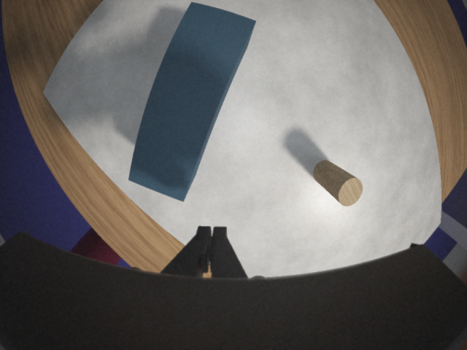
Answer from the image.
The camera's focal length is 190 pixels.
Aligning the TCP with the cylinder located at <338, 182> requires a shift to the right.
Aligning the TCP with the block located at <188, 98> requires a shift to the left.
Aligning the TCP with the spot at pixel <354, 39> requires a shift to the right.
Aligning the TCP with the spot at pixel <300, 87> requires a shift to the right.
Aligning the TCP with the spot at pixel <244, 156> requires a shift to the right.
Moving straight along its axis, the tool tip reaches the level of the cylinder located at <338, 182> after 0.043 m.
